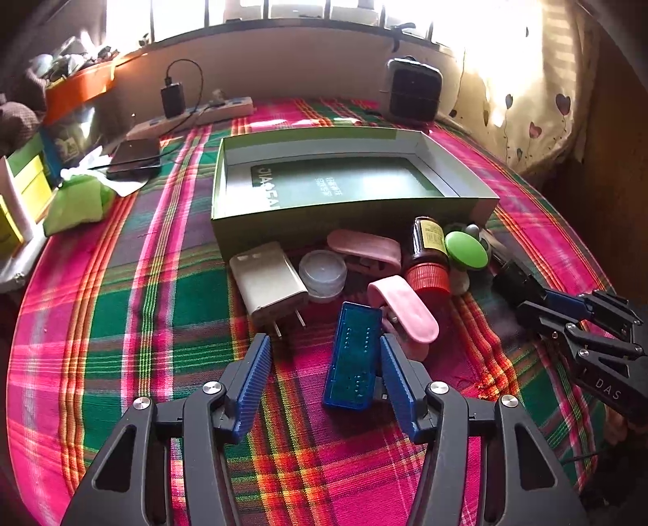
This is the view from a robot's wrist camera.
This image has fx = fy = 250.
Q1. Roughly how far is the point at (260, 86) from the point at (185, 158) in the actual scene? A rough figure will do. Spell it out.
A1. fourteen inches

Q2. How much is the distance from the point at (183, 350) to the point at (181, 210)? A rough figure will do. Spell it out.
A2. five inches

Q3. depth of the point at (183, 350)
A rough figure will do. Spell it out.
A3. five inches

Q4. Looking at this photo, what's the depth of the point at (158, 364)? A rough figure will do. Spell it out.
A4. four inches

Q5. How far off is the point at (344, 148) from whoever took this picture? A rough figure will do. Spell it out.
A5. ten inches

